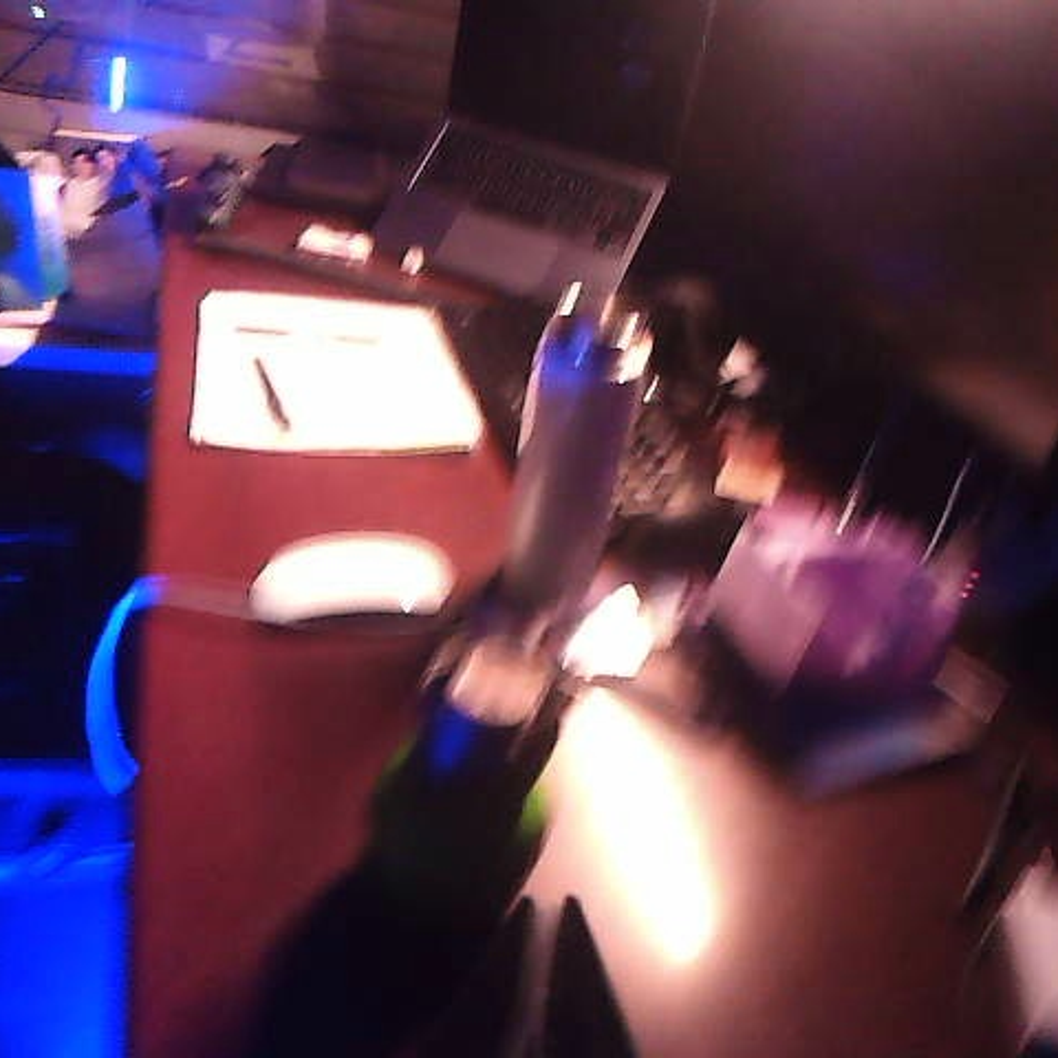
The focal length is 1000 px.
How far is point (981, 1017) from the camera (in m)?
0.460
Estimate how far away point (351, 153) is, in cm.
146.5
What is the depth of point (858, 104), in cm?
87.4
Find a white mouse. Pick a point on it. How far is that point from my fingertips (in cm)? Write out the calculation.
Where the fingertips would meet: at (547, 916), depth ≈ 9.6 cm
White mouse: at (331, 574), depth ≈ 63.0 cm
Forward = object depth − fingertip depth = 63.0 − 9.6 = 53.4 cm
Right of the fingertips ≈ -18.5 cm
Down from the fingertips ≈ -0.7 cm
Total distance = √(forward² + right² + down²) = √(53.4² + (-18.5)² + (-0.7)²) = 56.5 cm
